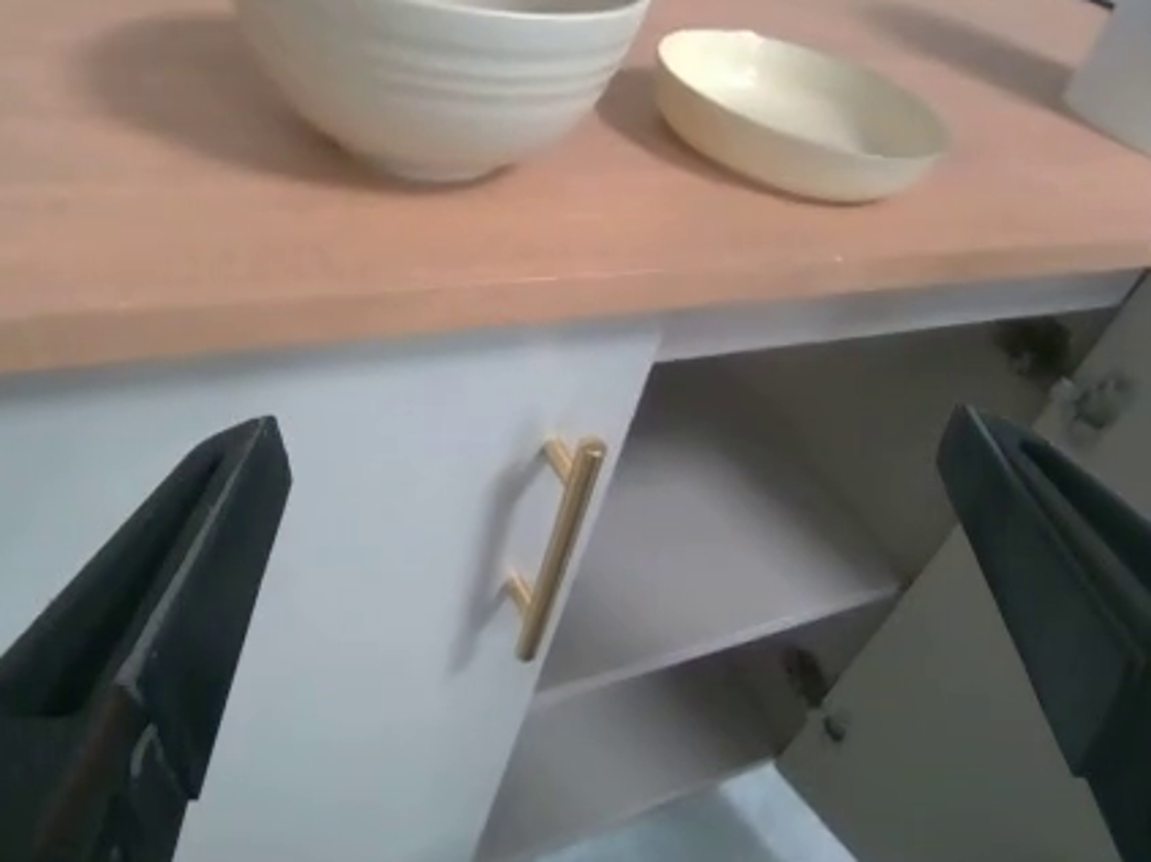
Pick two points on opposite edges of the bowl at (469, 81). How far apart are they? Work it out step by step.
Real size ≈ 10.7 cm
Edges: (273, 81), (608, 81)
Size in pixels = 608 − 273 = 335 px
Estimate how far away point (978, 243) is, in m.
0.385
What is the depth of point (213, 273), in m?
0.228
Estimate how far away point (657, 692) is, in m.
0.940
